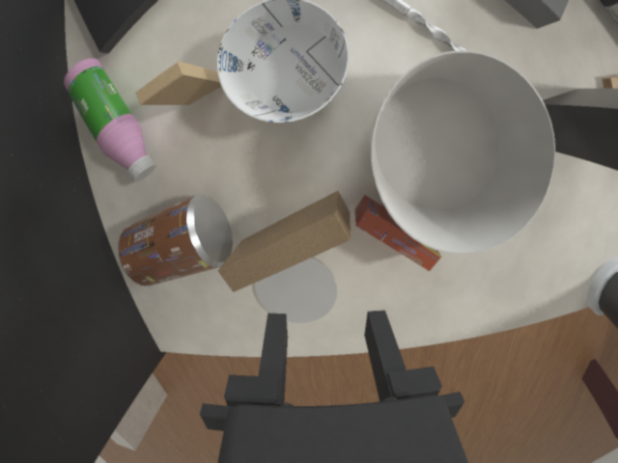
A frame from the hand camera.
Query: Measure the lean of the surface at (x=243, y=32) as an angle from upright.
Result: about 7 deg
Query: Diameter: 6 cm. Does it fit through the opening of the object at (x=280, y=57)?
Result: yes
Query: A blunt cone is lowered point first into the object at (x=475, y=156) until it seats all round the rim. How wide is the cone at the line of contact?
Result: about 15 cm
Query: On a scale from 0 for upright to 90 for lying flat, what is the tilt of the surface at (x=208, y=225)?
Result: about 0 deg
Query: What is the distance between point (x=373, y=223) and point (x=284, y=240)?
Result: about 8 cm
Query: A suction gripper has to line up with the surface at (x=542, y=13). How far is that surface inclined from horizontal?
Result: about 90 deg
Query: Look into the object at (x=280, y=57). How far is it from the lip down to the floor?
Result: about 5 cm
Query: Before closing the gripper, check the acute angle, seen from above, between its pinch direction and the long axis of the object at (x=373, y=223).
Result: about 30 deg
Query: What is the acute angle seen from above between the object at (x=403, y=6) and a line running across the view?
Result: about 34 deg
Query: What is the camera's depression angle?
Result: about 67 deg
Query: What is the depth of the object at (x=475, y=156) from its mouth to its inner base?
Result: about 8 cm
